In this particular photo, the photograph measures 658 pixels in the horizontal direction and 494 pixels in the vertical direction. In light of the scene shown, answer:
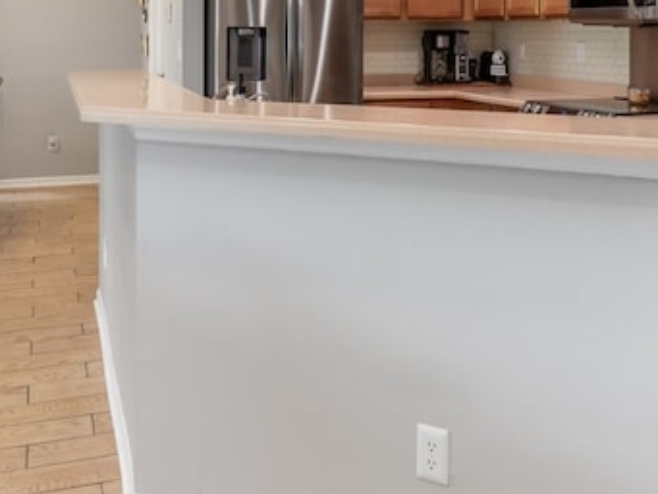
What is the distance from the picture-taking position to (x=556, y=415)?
182cm

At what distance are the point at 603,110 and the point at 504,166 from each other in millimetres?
3200

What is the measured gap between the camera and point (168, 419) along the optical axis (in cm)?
242

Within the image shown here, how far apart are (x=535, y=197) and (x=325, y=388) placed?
67cm

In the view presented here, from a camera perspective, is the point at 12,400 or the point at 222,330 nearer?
the point at 222,330

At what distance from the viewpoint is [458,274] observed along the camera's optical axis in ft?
6.27

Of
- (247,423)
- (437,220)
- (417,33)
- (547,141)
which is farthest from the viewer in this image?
(417,33)

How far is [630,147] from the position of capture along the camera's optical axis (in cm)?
152

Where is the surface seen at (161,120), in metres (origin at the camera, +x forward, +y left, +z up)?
(2.19, 0.38, 0.29)

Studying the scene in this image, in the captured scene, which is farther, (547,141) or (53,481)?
(53,481)

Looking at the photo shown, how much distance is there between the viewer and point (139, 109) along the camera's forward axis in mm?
2257

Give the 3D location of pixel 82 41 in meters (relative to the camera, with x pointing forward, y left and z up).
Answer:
(8.26, 2.12, 1.77)

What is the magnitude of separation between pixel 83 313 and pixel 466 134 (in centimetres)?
319

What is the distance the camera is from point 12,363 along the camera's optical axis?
12.6 feet

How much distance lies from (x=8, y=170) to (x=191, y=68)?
306 centimetres

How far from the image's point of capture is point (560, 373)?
5.91 ft

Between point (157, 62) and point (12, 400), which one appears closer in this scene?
point (12, 400)

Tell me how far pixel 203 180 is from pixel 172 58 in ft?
14.2

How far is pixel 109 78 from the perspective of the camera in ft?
12.1

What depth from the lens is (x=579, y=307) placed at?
1755mm

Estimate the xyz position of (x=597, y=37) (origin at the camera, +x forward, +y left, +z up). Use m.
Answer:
(5.86, -1.64, 1.28)

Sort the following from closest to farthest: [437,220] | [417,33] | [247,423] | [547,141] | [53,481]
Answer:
[547,141] < [437,220] < [247,423] < [53,481] < [417,33]

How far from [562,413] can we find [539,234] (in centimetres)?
34
